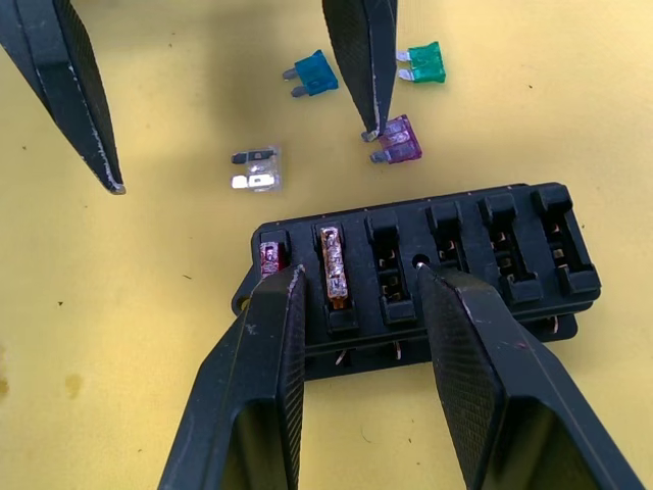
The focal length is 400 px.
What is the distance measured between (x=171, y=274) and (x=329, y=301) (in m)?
0.060

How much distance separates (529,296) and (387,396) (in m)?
0.049

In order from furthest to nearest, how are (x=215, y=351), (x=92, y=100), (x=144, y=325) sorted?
(x=144, y=325) → (x=92, y=100) → (x=215, y=351)

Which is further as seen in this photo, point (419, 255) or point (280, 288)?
point (419, 255)

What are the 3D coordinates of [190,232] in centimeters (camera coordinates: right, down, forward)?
(-4.8, -0.3, 14.1)

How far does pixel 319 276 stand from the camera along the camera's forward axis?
11.1cm

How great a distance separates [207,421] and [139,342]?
3.28 inches

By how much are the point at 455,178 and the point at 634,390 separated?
8.6 cm

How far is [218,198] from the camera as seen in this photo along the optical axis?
0.480ft

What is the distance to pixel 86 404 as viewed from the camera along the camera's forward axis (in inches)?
4.83

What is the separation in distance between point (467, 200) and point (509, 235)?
0.015m

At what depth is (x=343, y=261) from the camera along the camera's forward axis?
0.109 m

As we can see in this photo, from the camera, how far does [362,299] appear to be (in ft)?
0.354

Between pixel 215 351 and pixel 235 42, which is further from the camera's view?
pixel 235 42

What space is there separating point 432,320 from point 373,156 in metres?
0.075

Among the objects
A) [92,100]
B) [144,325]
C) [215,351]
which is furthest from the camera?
[144,325]

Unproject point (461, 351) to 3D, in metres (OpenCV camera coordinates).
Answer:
(0.023, 0.019, 0.072)

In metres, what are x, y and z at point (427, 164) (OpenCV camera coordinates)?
(0.036, -0.028, 0.152)

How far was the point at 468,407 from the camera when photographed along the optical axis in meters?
0.070

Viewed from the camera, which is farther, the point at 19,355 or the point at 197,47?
the point at 197,47

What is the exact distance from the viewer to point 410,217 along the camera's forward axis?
0.380 feet

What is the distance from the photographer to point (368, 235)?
113 mm

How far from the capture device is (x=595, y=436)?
0.056 metres
